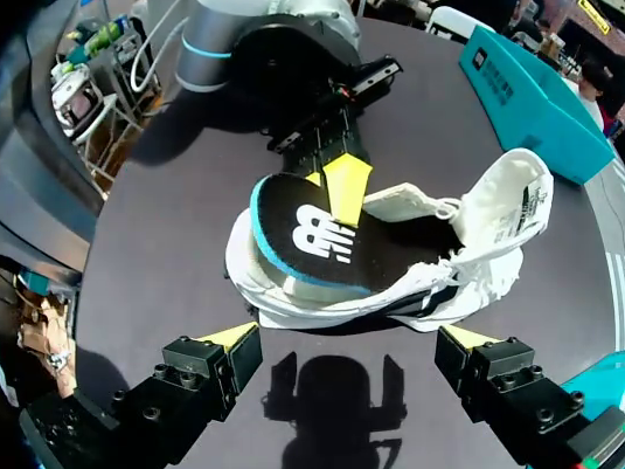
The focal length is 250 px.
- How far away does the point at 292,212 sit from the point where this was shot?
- 0.121 m
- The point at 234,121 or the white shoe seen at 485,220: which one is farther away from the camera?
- The point at 234,121
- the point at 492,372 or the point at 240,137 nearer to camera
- The point at 492,372
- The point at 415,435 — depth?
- 0.171 m
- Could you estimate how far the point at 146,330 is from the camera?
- 0.213 m
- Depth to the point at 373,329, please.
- 0.219 m
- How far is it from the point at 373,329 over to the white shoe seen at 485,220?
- 0.143 m
